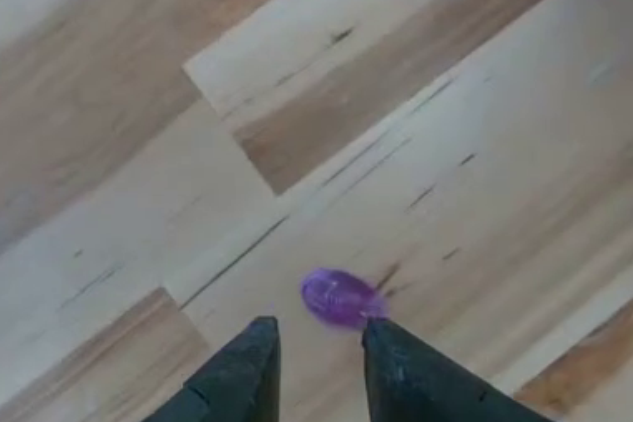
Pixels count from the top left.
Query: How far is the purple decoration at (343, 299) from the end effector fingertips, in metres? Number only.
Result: 0.043
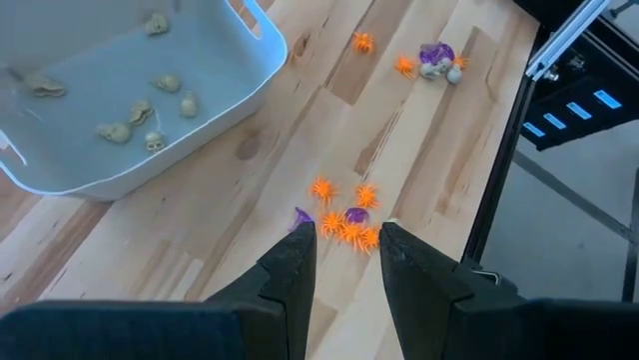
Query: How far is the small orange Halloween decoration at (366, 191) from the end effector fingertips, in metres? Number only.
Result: 0.225
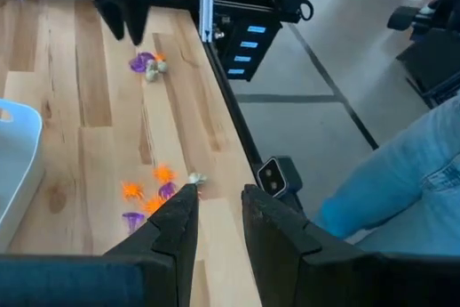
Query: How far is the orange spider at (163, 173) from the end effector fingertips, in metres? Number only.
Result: 0.264
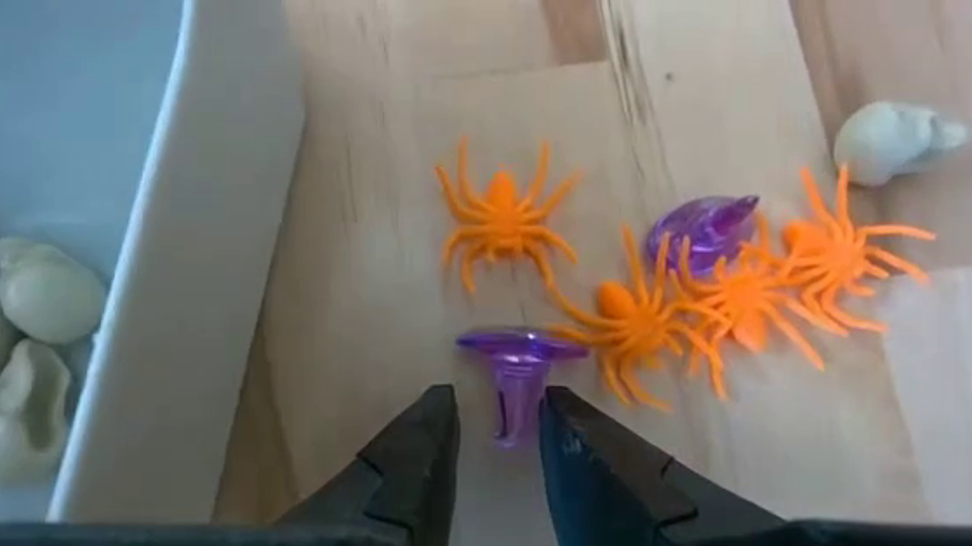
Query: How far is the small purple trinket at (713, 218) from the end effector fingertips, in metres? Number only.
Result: 0.058
